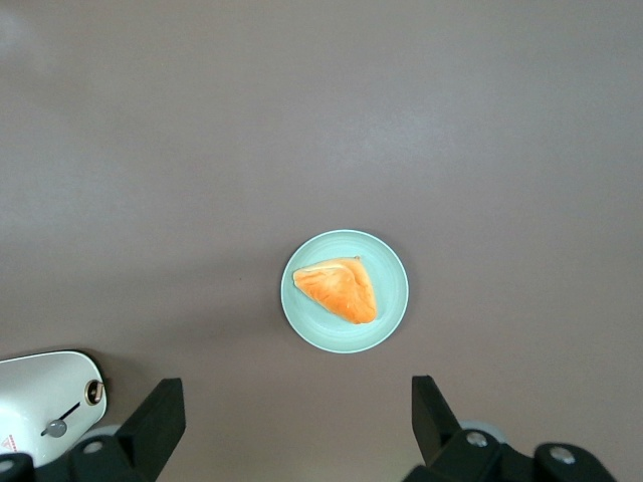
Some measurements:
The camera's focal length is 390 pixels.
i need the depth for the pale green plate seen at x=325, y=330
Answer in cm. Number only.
63.3

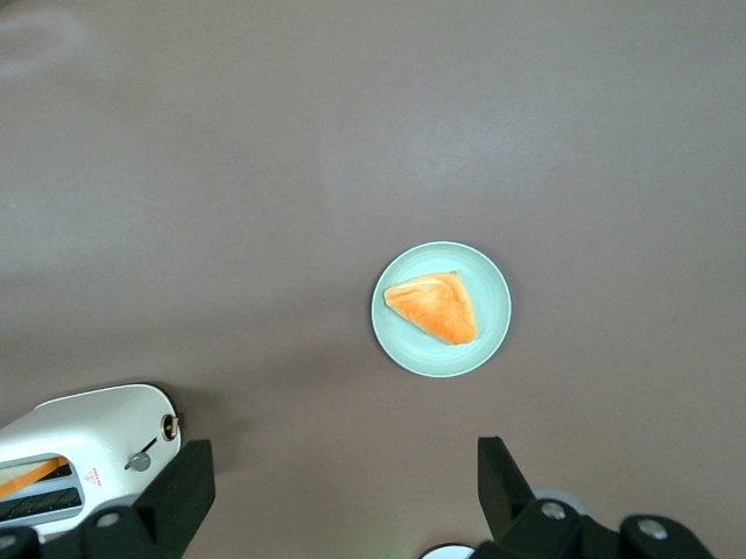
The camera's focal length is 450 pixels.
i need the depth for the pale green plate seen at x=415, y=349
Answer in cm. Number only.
67.2

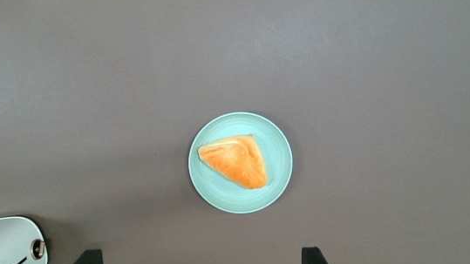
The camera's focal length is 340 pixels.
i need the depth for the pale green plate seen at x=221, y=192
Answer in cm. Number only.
67.4

